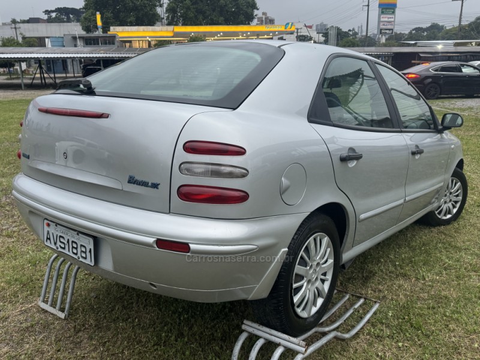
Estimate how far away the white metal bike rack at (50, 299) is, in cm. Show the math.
Opposite edges: (64, 258), (50, 313)
Actual span ~ 34.3 cm
Span in the image = sqrt((64 - 50)**2 + (313 - 258)**2) = 57 px
Focal length ~ 400 px
Distance = focal length * actual span / span in the image = 400 * 34.3 / 57 = 240.7 cm
